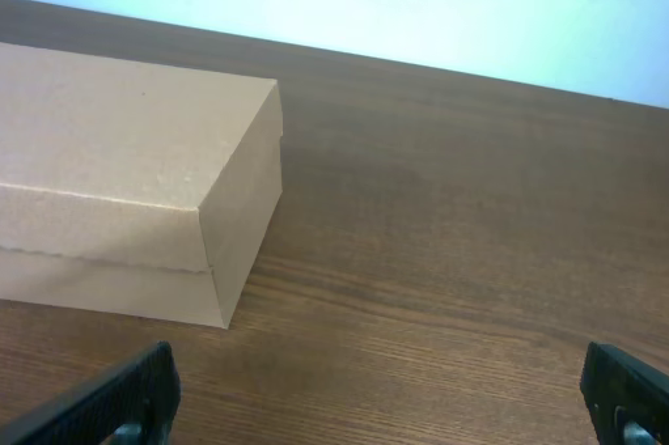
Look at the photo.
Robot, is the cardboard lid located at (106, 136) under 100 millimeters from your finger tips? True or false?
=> False.
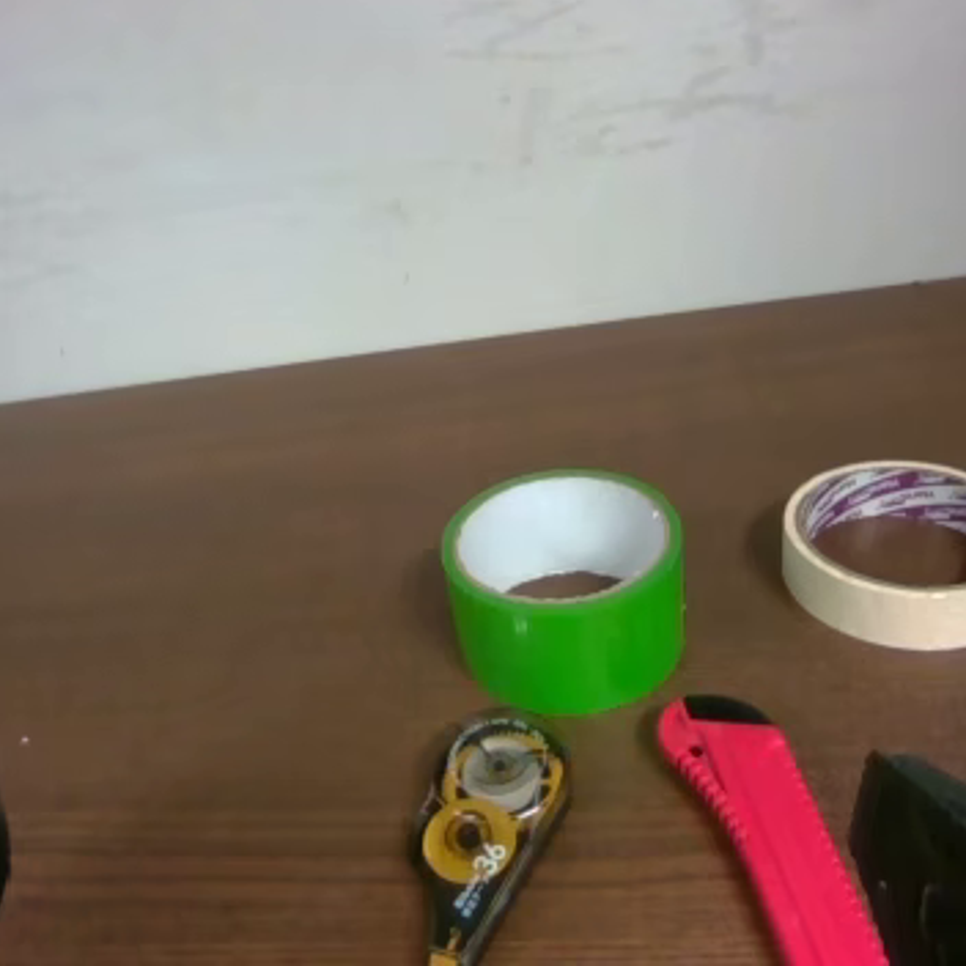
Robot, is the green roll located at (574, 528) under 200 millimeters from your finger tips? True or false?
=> False.
